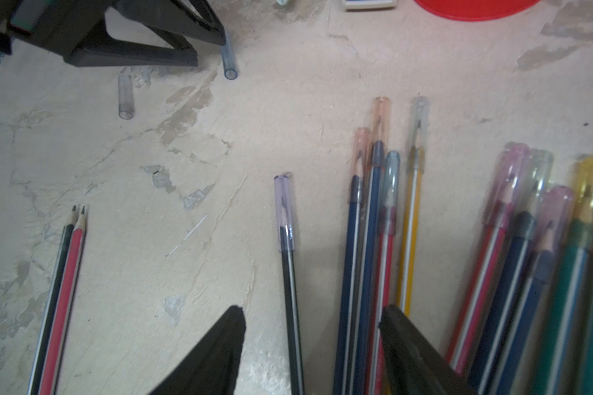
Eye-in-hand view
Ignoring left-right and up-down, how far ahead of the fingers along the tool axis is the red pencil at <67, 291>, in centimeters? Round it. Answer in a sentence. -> Along the gripper's pointing direction, the red pencil at <67, 291> lies ahead of the fingertips by 5 centimeters.
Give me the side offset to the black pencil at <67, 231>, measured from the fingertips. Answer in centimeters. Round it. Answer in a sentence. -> In the left-right direction, the black pencil at <67, 231> is displaced from the claw by 20 centimeters left.
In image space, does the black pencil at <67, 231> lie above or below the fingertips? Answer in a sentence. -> In the picture, the black pencil at <67, 231> is above the fingertips.
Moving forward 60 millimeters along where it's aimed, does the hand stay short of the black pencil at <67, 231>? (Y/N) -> Y
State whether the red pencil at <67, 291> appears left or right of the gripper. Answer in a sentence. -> For alignment with the red pencil at <67, 291>, the direction of travel is left.
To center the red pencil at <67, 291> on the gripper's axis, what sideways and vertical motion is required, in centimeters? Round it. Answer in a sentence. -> The in-plane displacement from the gripper axis to the red pencil at <67, 291> amounts to 18 centimeters left and 5 centimeters down.
